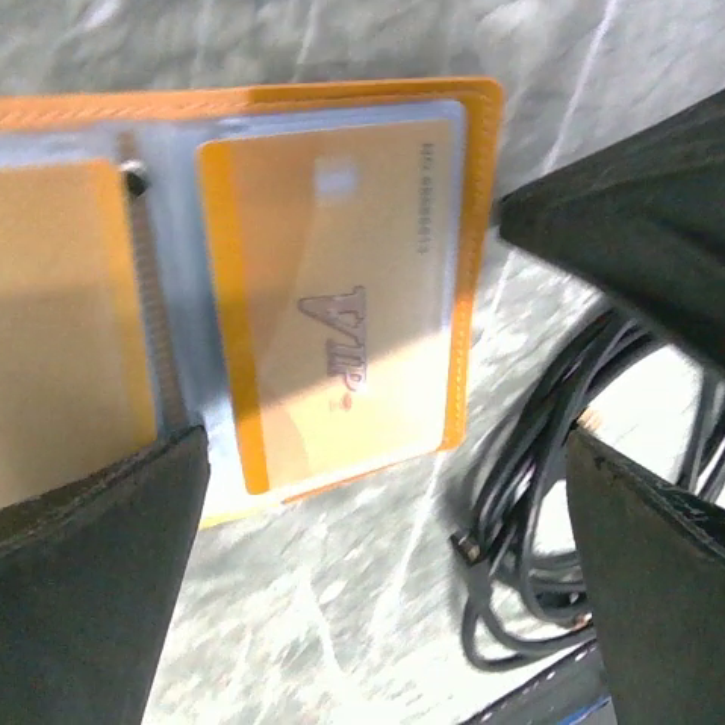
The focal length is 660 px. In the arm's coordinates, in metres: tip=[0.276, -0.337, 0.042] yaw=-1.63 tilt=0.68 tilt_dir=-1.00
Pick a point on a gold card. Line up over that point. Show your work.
Gold card: at (338, 301)
Going straight down, the gripper lands at: (340, 401)
Offset right in the image ≈ -0.001 m
Offset up in the image ≈ 0.028 m
Image right, in the arm's axes = (cos(yaw), sin(yaw)) = (cos(-1.63), sin(-1.63)) = (-0.059, -0.998)
Image up, in the arm's axes = (-sin(yaw), cos(yaw)) = (0.998, -0.059)
Move = offset right × image right + offset up × image up = -0.001 × (-0.059, -0.998) + 0.028 × (0.998, -0.059) = (0.028, -0.001) m
New position = tip + move = (0.276, -0.337) + (0.028, -0.001) = (0.304, -0.338) m
Length of the move = √(0.028² + (-0.001)²) = 0.028 m
Lined up already (within 0.02 m)? 0.028 ≥ 0.02, so no
